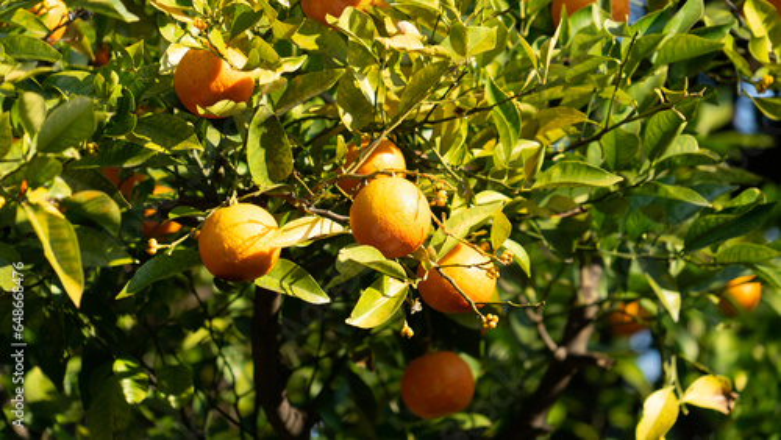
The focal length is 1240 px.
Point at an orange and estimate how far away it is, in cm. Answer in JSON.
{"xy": [238, 242], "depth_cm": 111.4}
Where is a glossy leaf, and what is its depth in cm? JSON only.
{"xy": [58, 247], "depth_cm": 98.0}
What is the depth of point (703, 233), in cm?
142.6
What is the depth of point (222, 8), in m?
1.234
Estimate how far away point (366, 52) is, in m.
1.224
